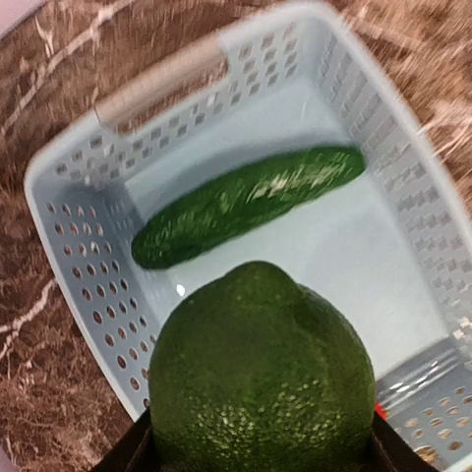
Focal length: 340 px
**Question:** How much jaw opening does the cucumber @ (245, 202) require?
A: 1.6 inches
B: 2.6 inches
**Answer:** A

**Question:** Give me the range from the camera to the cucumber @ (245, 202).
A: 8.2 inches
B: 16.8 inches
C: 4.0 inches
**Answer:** A

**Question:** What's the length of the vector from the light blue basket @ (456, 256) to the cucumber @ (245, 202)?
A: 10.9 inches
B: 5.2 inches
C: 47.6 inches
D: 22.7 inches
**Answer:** B

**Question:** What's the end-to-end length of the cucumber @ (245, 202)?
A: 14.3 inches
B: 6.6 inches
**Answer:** B

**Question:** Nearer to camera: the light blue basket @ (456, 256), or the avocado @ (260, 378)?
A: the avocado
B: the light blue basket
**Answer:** A

